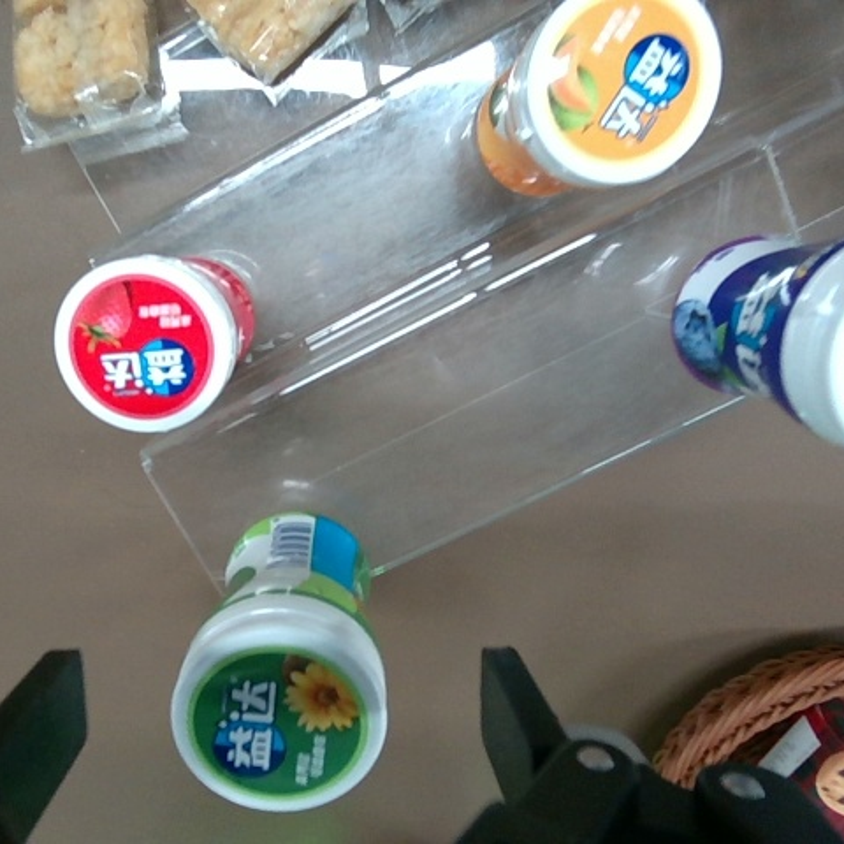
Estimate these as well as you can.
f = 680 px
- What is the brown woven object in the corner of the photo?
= A wicker basket
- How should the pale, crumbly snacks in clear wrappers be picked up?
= Grip them lightly so the crumbly snacks inside don't get crushed.
- Determine the physical width of the green gum at (282, 700). Report lengths in centimeters. Digits only.
= 5.0
- The green gum at (282, 700) — how long is it? Report lengths in centimeters. Digits only.
= 9.0
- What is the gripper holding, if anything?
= The gripper isn't holding anything; its jaws are open.
